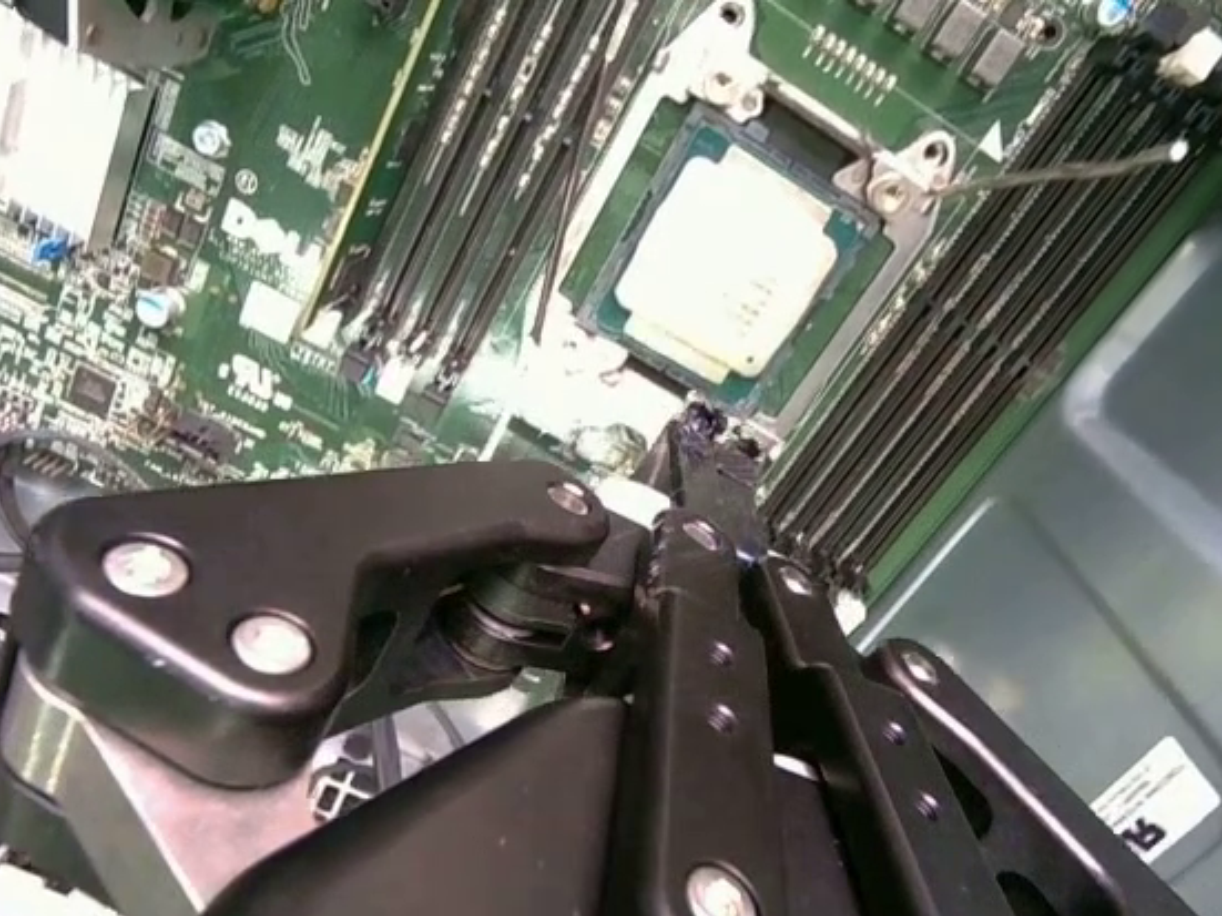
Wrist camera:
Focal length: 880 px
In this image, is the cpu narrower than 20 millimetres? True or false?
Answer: false
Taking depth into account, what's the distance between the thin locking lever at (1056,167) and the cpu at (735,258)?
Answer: ~77 millimetres
